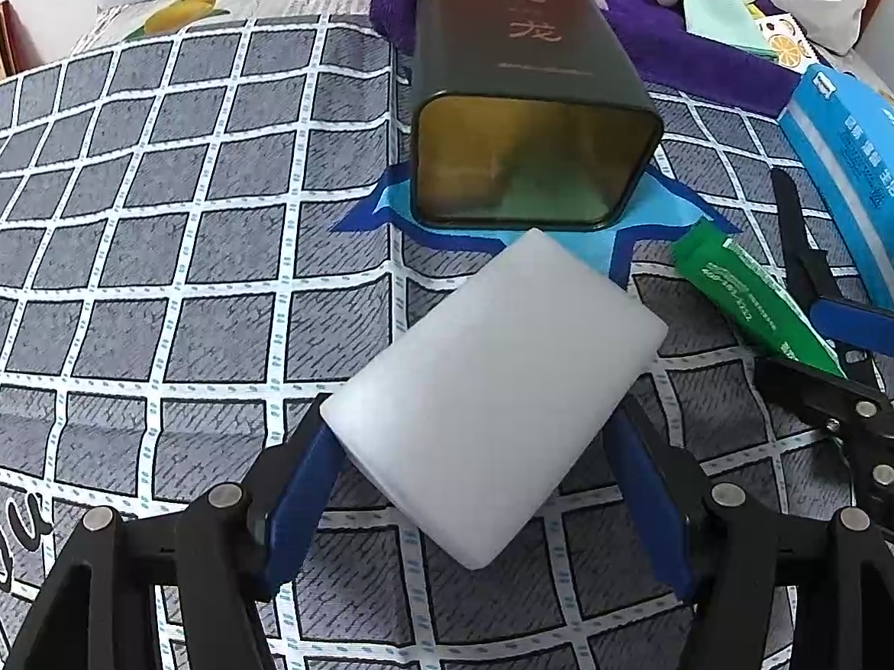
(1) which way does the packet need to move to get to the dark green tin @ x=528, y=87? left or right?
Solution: Left.
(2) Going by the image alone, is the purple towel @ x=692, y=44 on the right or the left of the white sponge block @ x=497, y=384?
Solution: Right.
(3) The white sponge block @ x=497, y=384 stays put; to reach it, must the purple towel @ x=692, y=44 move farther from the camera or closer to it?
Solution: Closer.
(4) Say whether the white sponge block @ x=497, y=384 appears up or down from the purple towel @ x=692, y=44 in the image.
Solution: Down.
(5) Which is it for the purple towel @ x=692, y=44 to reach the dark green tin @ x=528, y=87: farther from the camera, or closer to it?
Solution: Closer.
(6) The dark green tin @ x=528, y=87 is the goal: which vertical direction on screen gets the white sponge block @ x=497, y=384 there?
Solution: Up.
